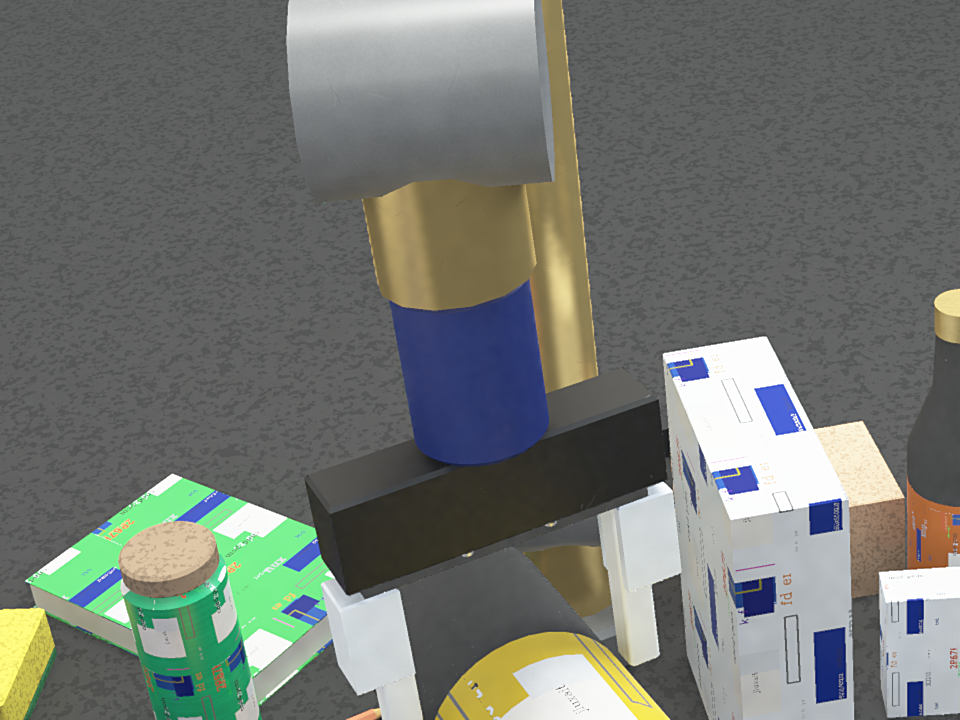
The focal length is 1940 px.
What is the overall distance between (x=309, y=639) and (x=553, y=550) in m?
0.179

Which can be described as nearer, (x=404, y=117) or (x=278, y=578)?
(x=404, y=117)

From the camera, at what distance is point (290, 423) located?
1471mm

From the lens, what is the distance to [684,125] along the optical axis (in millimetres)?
1841

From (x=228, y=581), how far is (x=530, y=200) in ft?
0.918

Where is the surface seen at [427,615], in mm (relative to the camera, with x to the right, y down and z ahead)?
(-21, 103, 785)

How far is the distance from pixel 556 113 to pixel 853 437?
0.332 meters

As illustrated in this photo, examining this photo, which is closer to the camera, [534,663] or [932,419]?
[534,663]

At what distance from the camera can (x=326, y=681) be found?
1208 millimetres

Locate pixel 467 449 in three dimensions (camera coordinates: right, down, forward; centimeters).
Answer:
(-0.4, 3.2, 68.3)

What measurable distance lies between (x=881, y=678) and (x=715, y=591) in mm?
167

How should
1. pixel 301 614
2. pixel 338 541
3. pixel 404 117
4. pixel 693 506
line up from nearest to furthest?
1. pixel 404 117
2. pixel 338 541
3. pixel 693 506
4. pixel 301 614

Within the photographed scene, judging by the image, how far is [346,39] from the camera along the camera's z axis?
2.007ft

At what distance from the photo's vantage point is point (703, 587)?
107.0 cm

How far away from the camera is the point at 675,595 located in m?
1.240

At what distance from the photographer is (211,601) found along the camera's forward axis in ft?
3.593

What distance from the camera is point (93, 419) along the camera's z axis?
4.952ft
